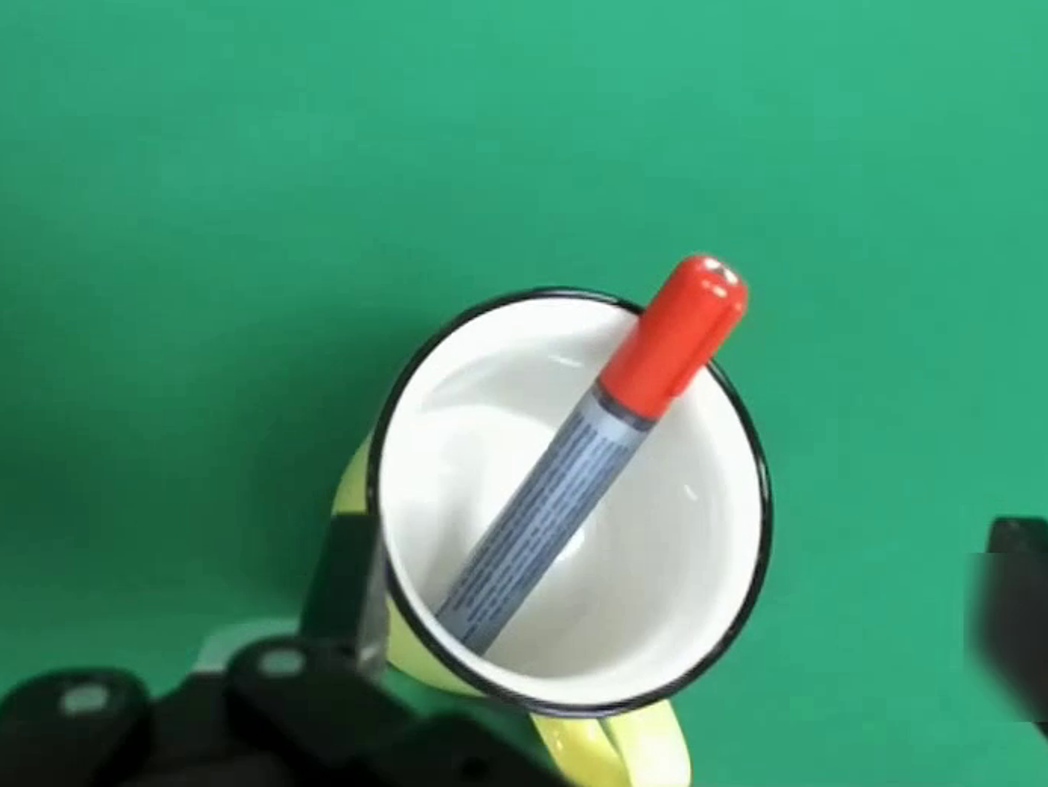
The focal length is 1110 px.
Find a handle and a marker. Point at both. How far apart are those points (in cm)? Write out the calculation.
Handle: at (619, 756), depth ≈ 24.9 cm
Marker: at (693, 310), depth ≈ 23.9 cm
Gap in the image plane ≈ 10.0 cm
Depth gap = 24.9 - 23.9 = 1.0 cm
Distance = √(gap in the image plane² + depth gap²) = √(10.0² + 1.0²) = 10.0 cm
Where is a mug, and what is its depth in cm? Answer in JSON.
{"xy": [633, 612], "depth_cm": 26.3}
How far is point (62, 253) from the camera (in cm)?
30.5
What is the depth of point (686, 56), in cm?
38.5
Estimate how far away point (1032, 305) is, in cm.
40.7
